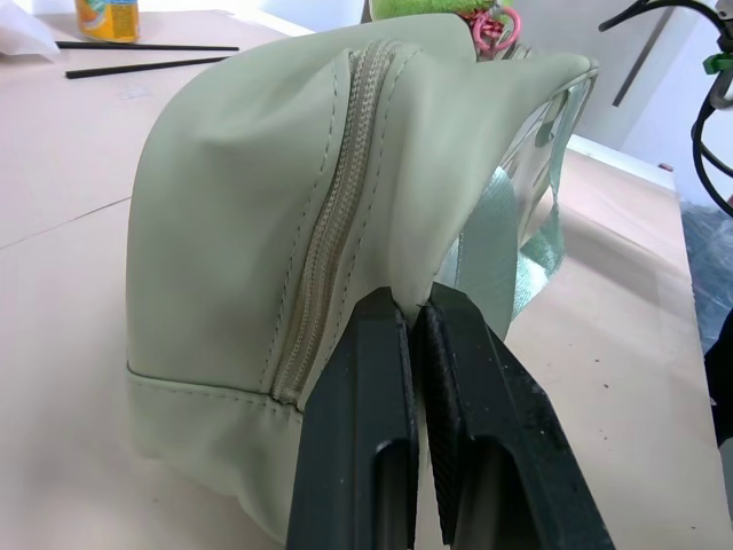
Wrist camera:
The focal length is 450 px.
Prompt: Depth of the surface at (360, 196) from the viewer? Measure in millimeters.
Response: 97

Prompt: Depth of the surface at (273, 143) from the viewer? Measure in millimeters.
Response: 94

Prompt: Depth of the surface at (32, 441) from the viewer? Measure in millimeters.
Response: 157

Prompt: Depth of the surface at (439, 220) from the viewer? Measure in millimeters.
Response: 83

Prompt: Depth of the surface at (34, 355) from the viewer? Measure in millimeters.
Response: 184

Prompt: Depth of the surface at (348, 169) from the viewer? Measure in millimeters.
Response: 96

